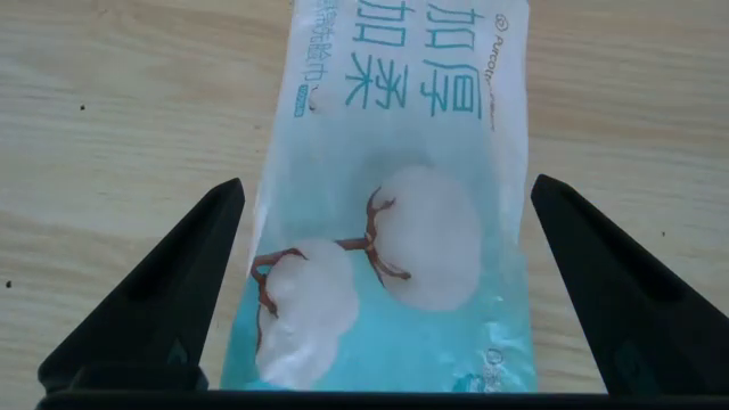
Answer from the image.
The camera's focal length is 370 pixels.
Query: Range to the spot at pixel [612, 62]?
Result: 22.1 cm.
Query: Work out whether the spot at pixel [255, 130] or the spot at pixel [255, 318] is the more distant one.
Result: The spot at pixel [255, 130].
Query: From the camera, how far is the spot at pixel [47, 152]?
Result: 21.4 cm.
